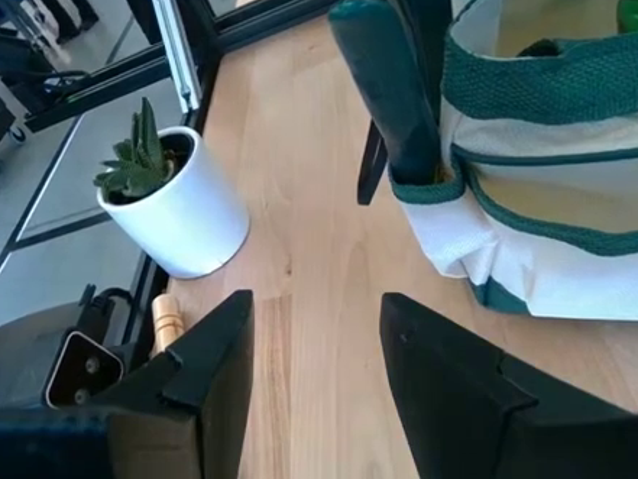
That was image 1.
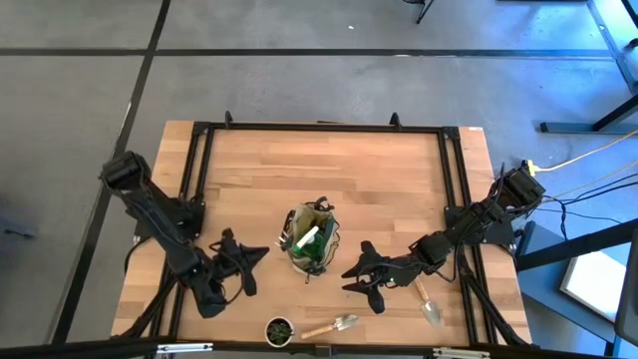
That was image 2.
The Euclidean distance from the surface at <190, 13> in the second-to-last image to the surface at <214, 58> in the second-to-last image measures 5.3 centimeters.
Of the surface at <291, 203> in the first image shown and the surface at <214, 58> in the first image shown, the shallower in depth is the surface at <291, 203> in the first image shown.
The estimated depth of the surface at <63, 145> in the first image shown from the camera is 260.4 centimeters.
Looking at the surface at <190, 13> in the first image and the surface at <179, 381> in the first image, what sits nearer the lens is the surface at <179, 381> in the first image.
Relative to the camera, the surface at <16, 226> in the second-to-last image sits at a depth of 217.0 centimeters.
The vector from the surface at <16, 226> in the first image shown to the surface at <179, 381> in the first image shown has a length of 256.6 centimeters.
